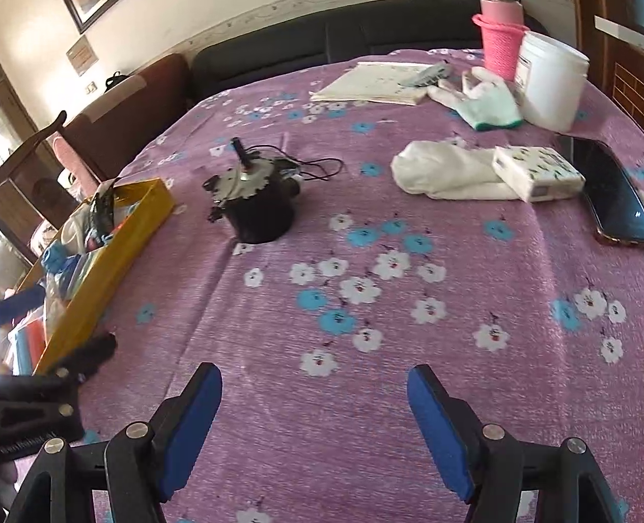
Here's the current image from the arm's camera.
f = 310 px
Comparing point (258, 37) and point (185, 414), the smaller distance from the camera belongs to point (185, 414).
Comparing point (332, 412) with point (432, 83), the object at greater depth is point (432, 83).
The nearer to the camera, of point (352, 50) and point (389, 510), is point (389, 510).
The distance from the camera to point (245, 162) is 23.8cm.
The distance from point (258, 37) to point (352, 50) is 50.9cm.
